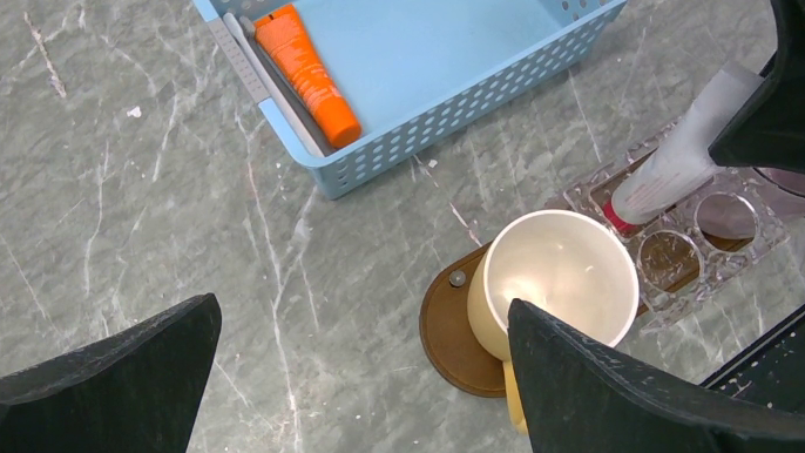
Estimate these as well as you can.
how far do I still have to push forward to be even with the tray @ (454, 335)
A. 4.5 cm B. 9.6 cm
B.
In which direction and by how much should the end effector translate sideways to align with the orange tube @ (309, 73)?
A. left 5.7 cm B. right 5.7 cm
A.
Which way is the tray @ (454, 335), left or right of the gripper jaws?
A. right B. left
A.
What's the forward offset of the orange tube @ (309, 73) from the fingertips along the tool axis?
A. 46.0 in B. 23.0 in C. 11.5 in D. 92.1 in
C.
